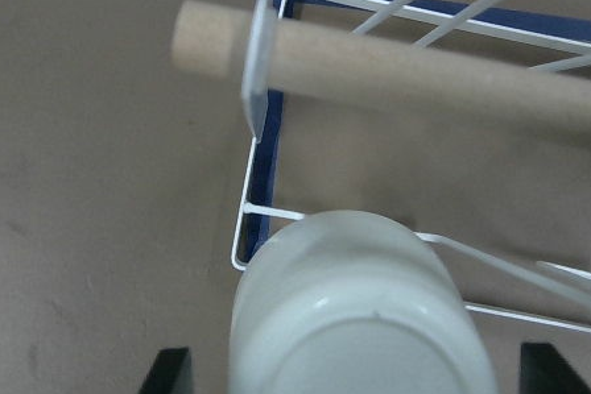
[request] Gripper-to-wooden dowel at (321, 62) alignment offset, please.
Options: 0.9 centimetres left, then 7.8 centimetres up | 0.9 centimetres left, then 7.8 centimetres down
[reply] 0.9 centimetres left, then 7.8 centimetres up
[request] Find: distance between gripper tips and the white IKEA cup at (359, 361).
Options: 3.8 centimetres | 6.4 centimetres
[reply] 3.8 centimetres
